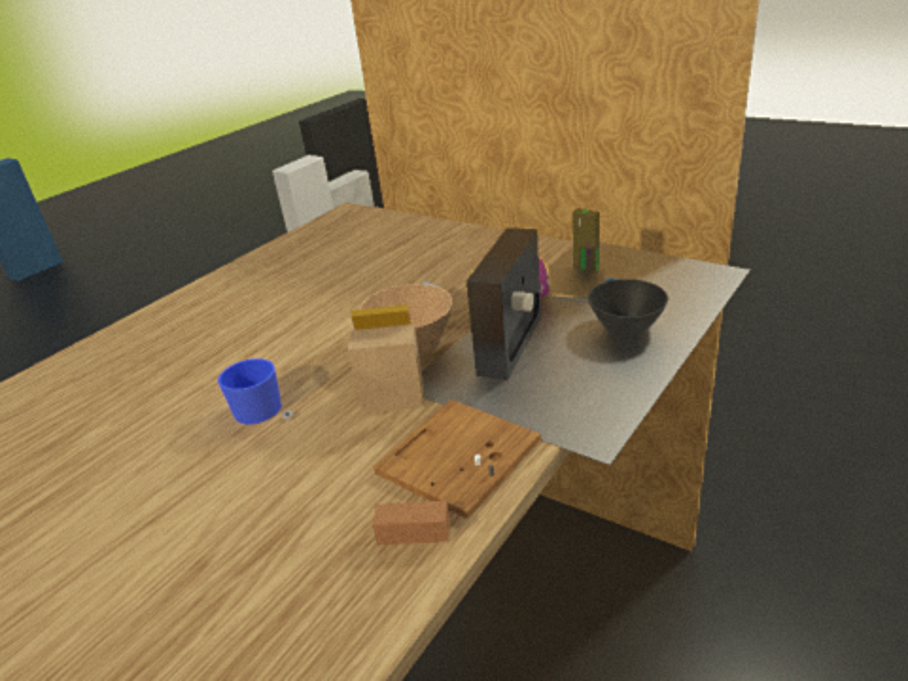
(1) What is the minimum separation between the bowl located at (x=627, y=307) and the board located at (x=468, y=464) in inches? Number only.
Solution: 9
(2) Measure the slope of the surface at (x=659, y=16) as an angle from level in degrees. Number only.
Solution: 90
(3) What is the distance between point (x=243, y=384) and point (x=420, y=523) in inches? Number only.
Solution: 15
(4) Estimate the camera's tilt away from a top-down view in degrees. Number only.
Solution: 58
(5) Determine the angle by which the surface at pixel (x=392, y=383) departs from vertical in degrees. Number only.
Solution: 0
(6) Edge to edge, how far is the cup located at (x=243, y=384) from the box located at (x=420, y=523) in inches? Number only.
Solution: 10
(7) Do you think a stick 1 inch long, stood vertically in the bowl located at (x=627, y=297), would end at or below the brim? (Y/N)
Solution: Y
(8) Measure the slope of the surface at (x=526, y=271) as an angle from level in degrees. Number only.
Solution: 90
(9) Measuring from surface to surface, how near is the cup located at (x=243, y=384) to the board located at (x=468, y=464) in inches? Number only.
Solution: 8
